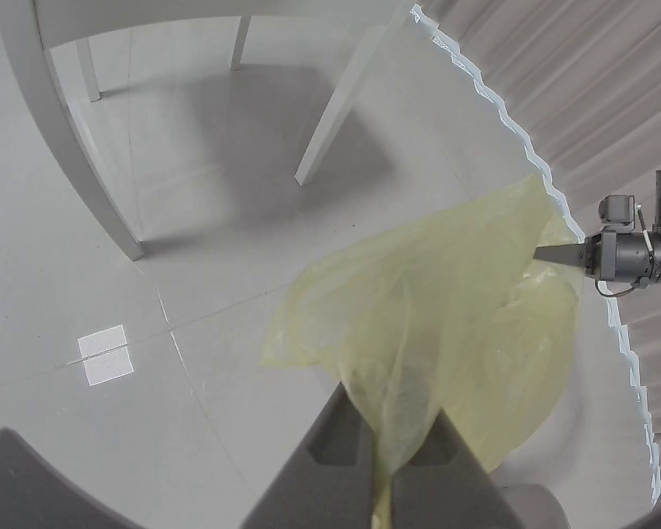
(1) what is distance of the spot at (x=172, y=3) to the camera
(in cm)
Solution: 11.7cm
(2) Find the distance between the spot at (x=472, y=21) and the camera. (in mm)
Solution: 980mm
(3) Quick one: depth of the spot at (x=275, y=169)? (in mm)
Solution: 532mm
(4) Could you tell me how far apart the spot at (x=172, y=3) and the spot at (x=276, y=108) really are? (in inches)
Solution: 19.7in
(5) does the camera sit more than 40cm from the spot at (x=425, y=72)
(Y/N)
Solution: Y
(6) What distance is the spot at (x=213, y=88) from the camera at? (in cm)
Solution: 53.1cm
